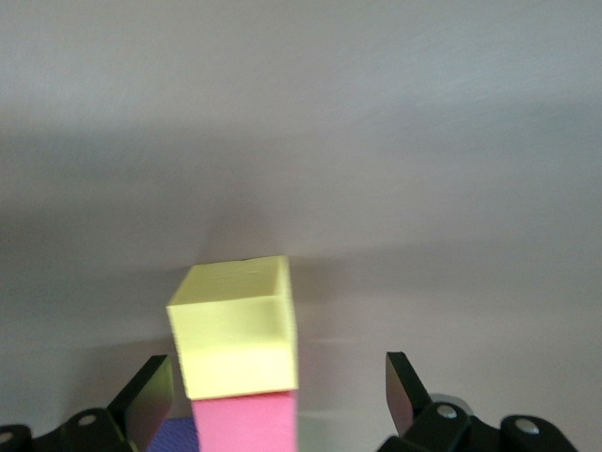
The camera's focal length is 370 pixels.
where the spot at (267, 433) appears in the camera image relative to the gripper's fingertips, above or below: Below.
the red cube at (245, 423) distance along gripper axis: 46 mm.
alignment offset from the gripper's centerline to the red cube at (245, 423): Left: 23 mm, then down: 63 mm.
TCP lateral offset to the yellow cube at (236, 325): Left: 24 mm.
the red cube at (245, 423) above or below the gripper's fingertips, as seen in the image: Below.
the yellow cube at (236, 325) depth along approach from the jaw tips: 28 mm.
